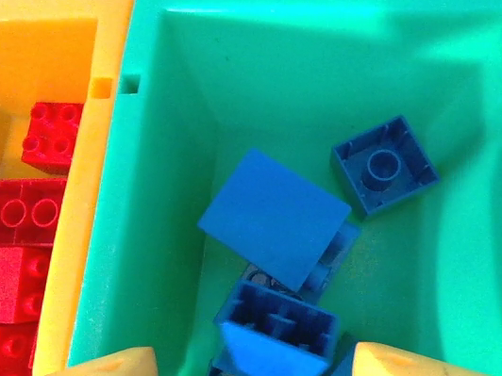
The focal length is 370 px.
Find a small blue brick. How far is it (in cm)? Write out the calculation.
Position in the image: (383, 167)
Edge pixels: (342, 187), (420, 148)
Size in the image = sqrt((420 - 342)**2 + (187 - 148)**2) = 87 px
Real size ~ 3.4 cm
Distance from the camera = focal length * real size / size in the image = 370 * 3.4 / 87 = 14.5 cm
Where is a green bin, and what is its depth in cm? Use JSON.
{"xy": [443, 279], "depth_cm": 13.0}
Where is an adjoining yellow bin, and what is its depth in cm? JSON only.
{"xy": [22, 51], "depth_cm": 14.1}
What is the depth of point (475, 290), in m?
0.107
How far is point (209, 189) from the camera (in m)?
0.175
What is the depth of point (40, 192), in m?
0.172
